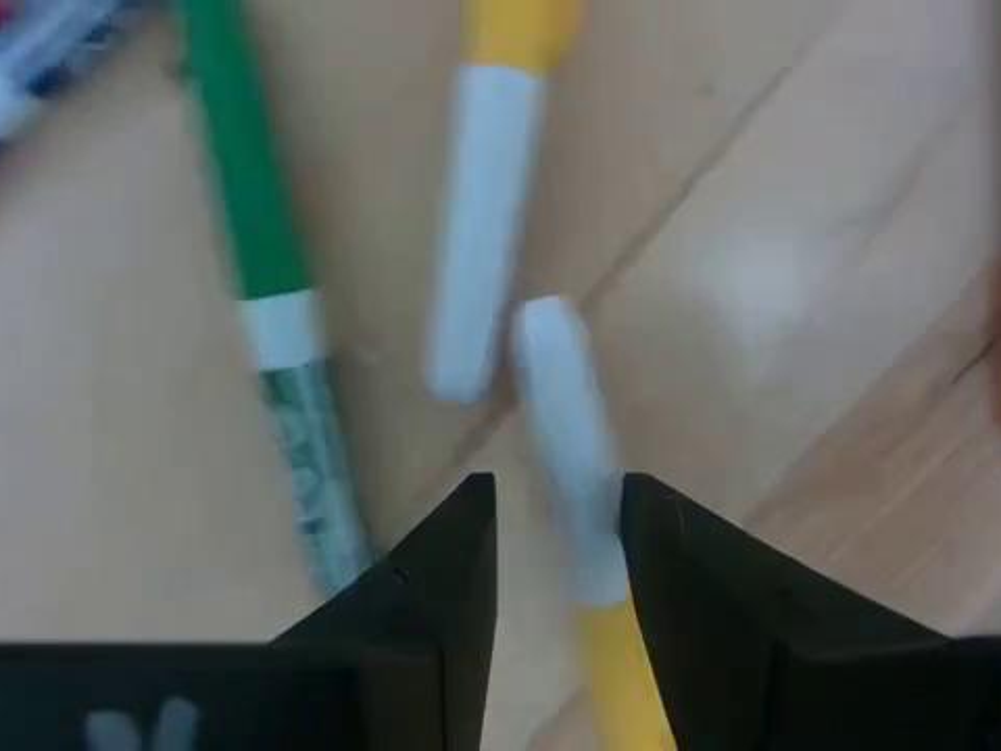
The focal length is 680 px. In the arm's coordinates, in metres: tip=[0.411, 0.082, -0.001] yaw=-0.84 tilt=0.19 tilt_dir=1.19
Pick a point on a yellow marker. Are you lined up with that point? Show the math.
Yellow marker: at (570, 501)
Where the gripper would land: (558, 484)
Offset right in the image ≈ 0.002 m
Offset up in the image ≈ -0.004 m
Image right, in the arm's axes = (cos(yaw), sin(yaw)) = (cos(-0.84), sin(-0.84)) = (0.667, -0.745)
Image up, in the arm's axes = (-sin(yaw), cos(yaw)) = (0.745, 0.667)
Move = offset right * image right + offset up * image up = 0.002 * (0.667, -0.745) + (-0.004) * (0.745, 0.667) = (-0.002, -0.004) m
Goal = tip + move = (0.411, 0.082) + (-0.002, -0.004) = (0.409, 0.078) m
Distance to move = sqrt((-0.002)^2 + (-0.004)^2) = 0.004 m
Lined up (within 0.02 m)? 0.004 < 0.02, so yes
